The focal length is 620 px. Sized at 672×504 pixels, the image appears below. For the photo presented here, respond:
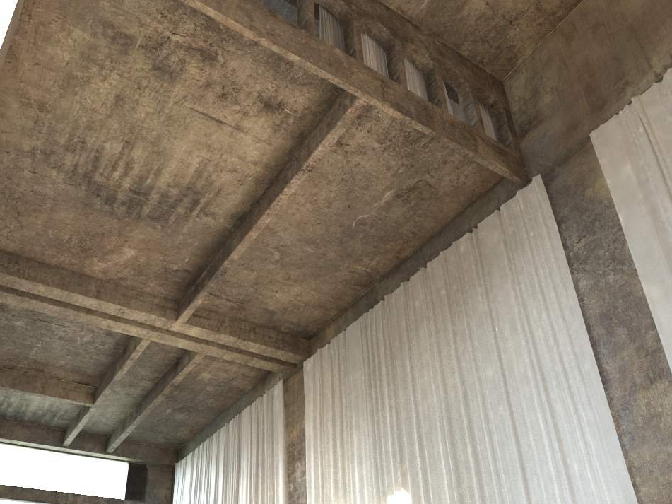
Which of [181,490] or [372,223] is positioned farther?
[181,490]

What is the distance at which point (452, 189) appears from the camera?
1200 cm

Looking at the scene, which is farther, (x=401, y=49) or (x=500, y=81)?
(x=500, y=81)

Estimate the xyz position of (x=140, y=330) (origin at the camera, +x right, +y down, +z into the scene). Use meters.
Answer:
(-4.57, 1.83, 14.39)

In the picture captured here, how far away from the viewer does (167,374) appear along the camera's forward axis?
55.8ft

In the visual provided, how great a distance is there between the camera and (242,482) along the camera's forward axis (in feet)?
53.9

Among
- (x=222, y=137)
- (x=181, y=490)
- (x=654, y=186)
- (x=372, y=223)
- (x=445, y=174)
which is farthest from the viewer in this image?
(x=181, y=490)

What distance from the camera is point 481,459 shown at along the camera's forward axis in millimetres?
9615

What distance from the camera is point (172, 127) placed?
10.6 meters

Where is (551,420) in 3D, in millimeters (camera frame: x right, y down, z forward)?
(3127, 2433, 8780)

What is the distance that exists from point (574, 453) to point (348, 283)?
274 inches

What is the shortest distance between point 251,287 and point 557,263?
6.95 metres

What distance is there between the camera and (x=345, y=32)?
10.6m

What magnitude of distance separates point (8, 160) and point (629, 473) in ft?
35.6

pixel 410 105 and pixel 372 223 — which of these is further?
pixel 372 223

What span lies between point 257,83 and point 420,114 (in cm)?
257

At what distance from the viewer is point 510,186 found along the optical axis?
11.6m

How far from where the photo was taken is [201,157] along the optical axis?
36.4 ft

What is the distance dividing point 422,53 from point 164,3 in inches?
181

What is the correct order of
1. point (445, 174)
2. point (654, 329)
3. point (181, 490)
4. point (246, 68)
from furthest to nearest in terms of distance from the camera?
point (181, 490) > point (445, 174) > point (246, 68) > point (654, 329)

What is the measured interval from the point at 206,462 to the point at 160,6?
14095 millimetres

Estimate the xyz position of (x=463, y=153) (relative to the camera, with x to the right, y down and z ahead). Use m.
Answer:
(2.08, -1.58, 10.53)

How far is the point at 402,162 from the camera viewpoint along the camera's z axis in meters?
11.4
